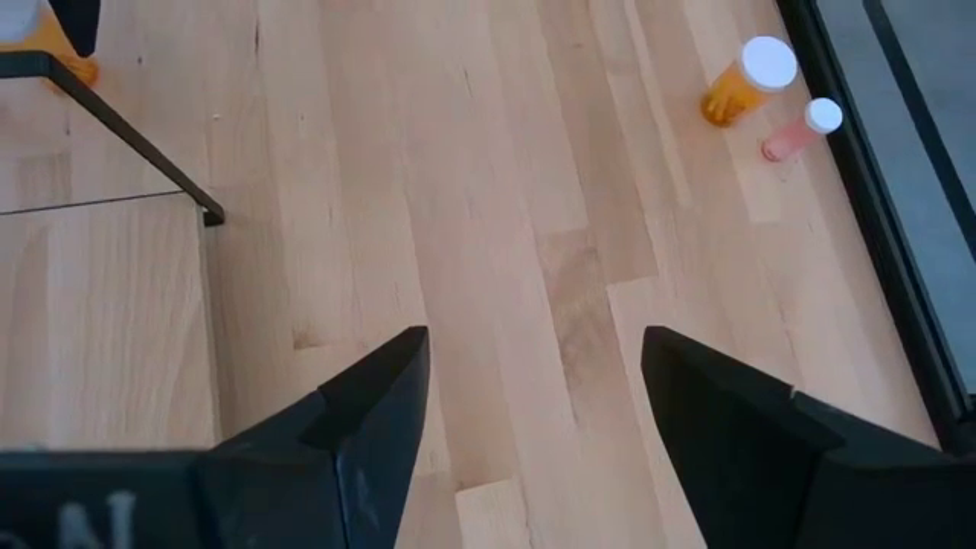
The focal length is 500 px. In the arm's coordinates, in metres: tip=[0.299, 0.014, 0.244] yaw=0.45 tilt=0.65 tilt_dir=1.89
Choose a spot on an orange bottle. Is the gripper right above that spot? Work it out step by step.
Orange bottle: at (32, 31)
Going straight down, the gripper lands at: (465, 400)
Gap right in the picture ≈ -0.294 m
Gap up in the picture ≈ 0.229 m
Picture right, in the arm's axes = (cos(yaw), sin(yaw)) = (cos(0.45), sin(0.45)) = (0.900, 0.435)
Picture up, in the arm's axes = (-sin(yaw), cos(yaw)) = (-0.435, 0.900)
Move = gap right × picture right + gap up × picture up = -0.294 × (0.900, 0.435) + 0.229 × (-0.435, 0.900) = (-0.364, 0.078) m
Target = tip + move = (0.299, 0.014) + (-0.364, 0.078) = (-0.065, 0.092) m
Distance to move = √((-0.364)² + 0.078²) = 0.372 m
Lined up (within 0.02 m)? 0.372 ≥ 0.02, so no
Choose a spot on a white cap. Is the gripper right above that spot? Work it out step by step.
White cap: at (767, 60)
Going straight down, the gripper lands at: (465, 400)
Gap right in the picture ≈ 0.222 m
Gap up in the picture ≈ 0.252 m
Picture right, in the arm's axes = (cos(yaw), sin(yaw)) = (cos(0.45), sin(0.45)) = (0.900, 0.435)
Picture up, in the arm's axes = (-sin(yaw), cos(yaw)) = (-0.435, 0.900)
Move = gap right × picture right + gap up × picture up = 0.222 × (0.900, 0.435) + 0.252 × (-0.435, 0.900) = (0.090, 0.323) m
Target = tip + move = (0.299, 0.014) + (0.090, 0.323) = (0.389, 0.337) m
Distance to move = √(0.090² + 0.323²) = 0.335 m
Lined up (within 0.02 m)? 0.335 ≥ 0.02, so no
